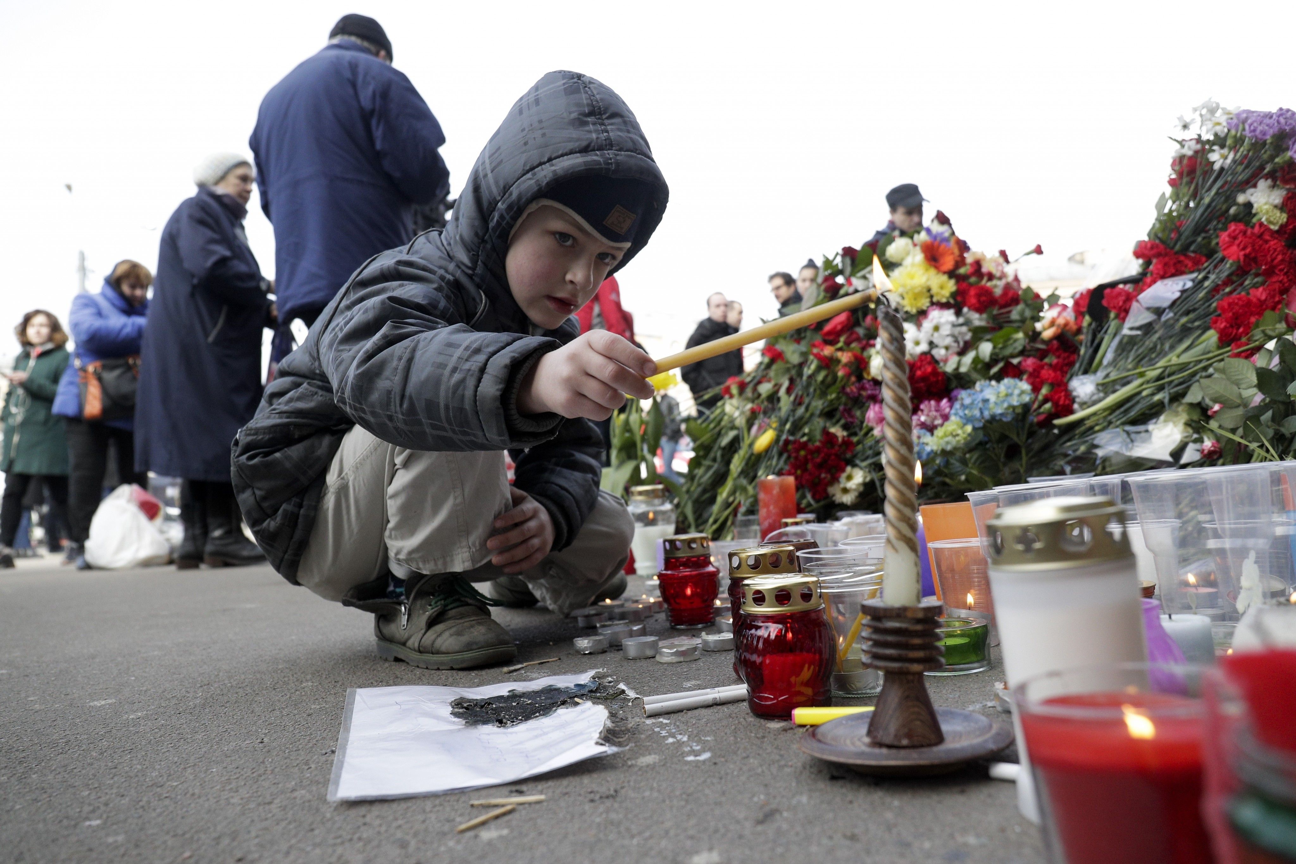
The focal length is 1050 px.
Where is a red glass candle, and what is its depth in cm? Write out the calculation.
Location: (784, 645)
Opposite edges: (780, 575), (787, 717)
Size in the image = √((787 - 780)² + (717 - 575)²) = 142 px
Physical size ≈ 9.9 cm
Depth = focal length · physical size / size in the image = 1050 · 9.9 / 142 = 73.2 cm
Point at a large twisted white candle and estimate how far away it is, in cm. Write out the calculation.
Location: (897, 457)
Opposite edges: (874, 258), (905, 605)
Size in the image = √((905 - 874)² + (605 - 258)²) = 348 px
Physical size ≈ 18.9 cm
Depth = focal length · physical size / size in the image = 1050 · 18.9 / 348 = 57.0 cm
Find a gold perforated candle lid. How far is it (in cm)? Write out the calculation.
Location: (1058, 534)
Opposite edges: (990, 539), (1125, 529)
Size in the image = √((1125 - 990)² + (539 - 529)²) = 135 px
Physical size ≈ 6.1 cm
Depth = focal length · physical size / size in the image = 1050 · 6.1 / 135 = 47.4 cm
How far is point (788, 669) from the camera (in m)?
0.739
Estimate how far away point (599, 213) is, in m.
1.046
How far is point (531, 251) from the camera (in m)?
1.048
